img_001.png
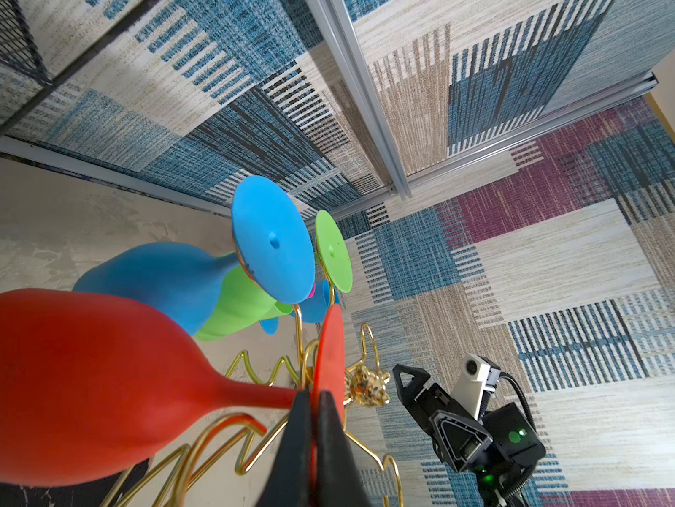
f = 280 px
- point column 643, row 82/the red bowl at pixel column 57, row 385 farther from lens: Point column 643, row 82
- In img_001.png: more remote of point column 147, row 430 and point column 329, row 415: Point column 147, row 430
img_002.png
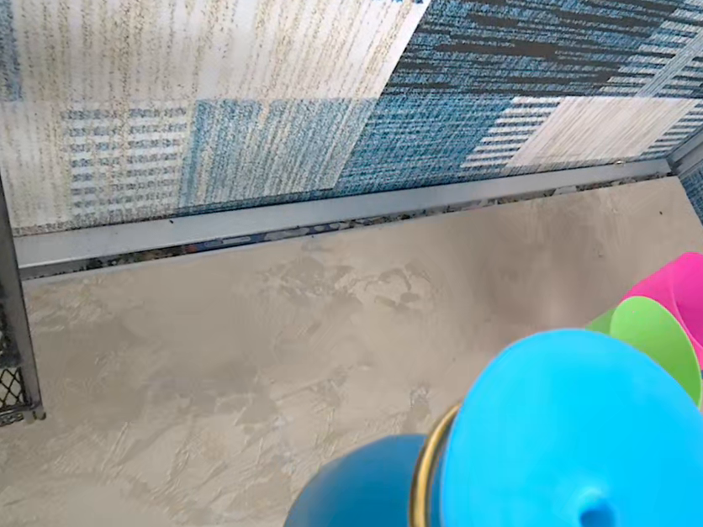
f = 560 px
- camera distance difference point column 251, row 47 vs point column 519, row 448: 24.3 cm
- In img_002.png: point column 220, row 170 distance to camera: 44.1 cm
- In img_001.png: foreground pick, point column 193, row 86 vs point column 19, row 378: Point column 19, row 378
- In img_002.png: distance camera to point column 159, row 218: 46.4 cm
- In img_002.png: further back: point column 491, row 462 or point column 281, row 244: Point column 281, row 244
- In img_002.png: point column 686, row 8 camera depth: 45.0 cm
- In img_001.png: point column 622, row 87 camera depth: 69.9 cm
